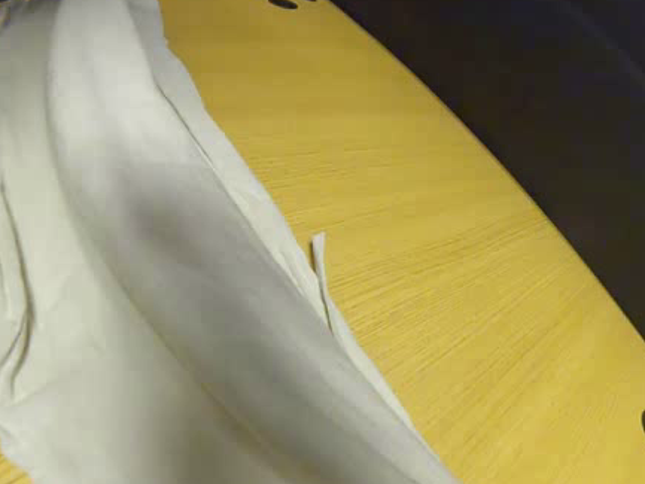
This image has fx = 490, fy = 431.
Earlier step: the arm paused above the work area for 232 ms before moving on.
Range to the spot at (612, 273)? Answer: 20.4 in
distance camera the table @ (452, 243) Answer: 17.7 in
Between the spot at (545, 255) and the spot at (586, 413), what's closest to the camera? Answer: The spot at (586, 413)
Could you estimate how far the spot at (450, 337) is from the camera? Answer: 14.3 in
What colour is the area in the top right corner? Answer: Very dark, nearly black
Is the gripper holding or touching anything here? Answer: No gripper fingers can be clearly made out, so I can't tell whether it is holding or touching anything.
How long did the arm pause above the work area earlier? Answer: 232 ms
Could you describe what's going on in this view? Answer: A pale, creased piece of fabric lies across the left side of a yellowish surface with a wood grain pattern. The surface has a curved edge, and the area beyond it is very dark. A narrow strip of the fabric sticks up along its right edge.
